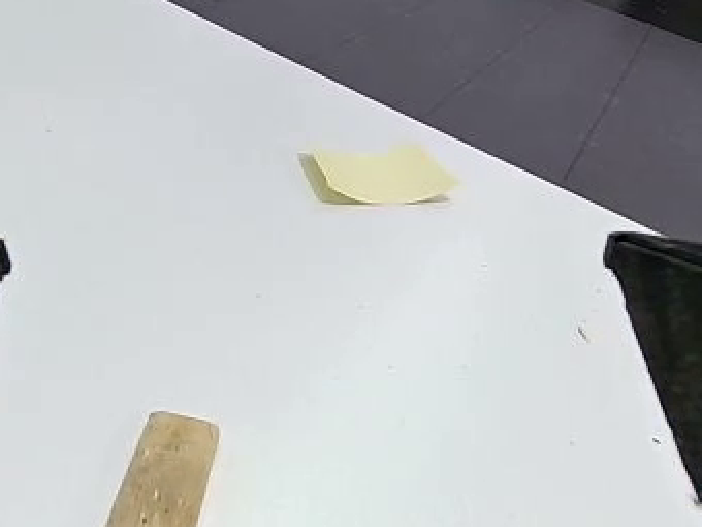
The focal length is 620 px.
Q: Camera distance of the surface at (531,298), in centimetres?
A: 32.4cm
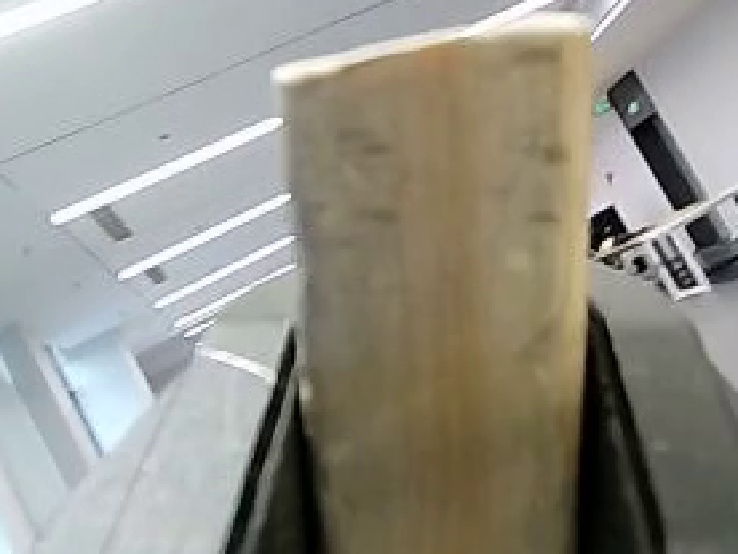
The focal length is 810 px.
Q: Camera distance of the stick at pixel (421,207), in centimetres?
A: 6.3cm
